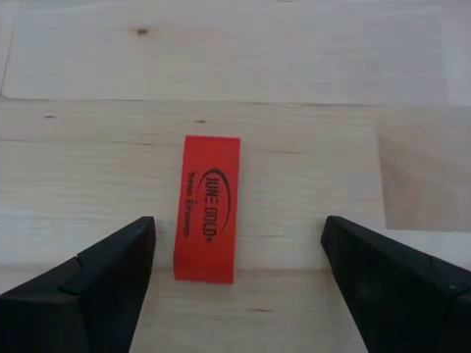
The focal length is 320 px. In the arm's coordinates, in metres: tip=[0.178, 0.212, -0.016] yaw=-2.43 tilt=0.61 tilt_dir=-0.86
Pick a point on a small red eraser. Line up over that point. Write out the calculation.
Small red eraser: pixel (208, 208)
Going straight down, the gripper lands at: (238, 235)
Gap right in the image ≈ -0.010 m
Gap up in the image ≈ 0.008 m
Image right, in the arm's axes = (cos(yaw), sin(yaw)) = (cos(-2.43), sin(-2.43)) = (-0.757, -0.653)
Image up, in the arm's axes = (-sin(yaw), cos(yaw)) = (0.653, -0.757)
Move = gap right × image right + gap up × image up = -0.010 × (-0.757, -0.653) + 0.008 × (0.653, -0.757) = (0.013, 0.000) m
New position = tip + move = (0.178, 0.212) + (0.013, 0.000) = (0.191, 0.212) m
Length of the move = √(0.013² + 0.000²) = 0.013 m
Lined up before moving (within 0.02 m)? 0.013 < 0.02, so yes
